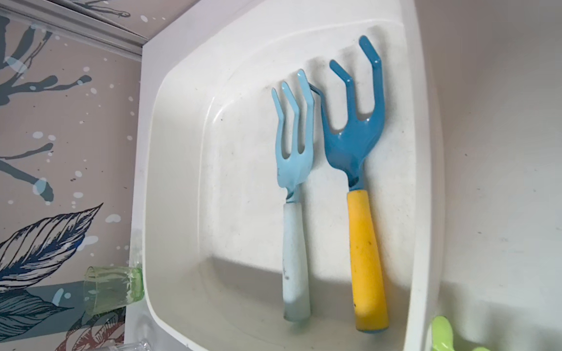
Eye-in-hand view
**Question:** Give the depth of the spot at 163,37 relative to the camera. Tell me briefly.
**Answer:** It's about 627mm away.

**Question:** From the viewpoint of this shot, is the spot at 372,184 under 610mm away?
**Answer:** yes

**Question:** Depth estimate for the spot at 523,134, please. Tell me briefly.
**Answer:** That's 198mm.

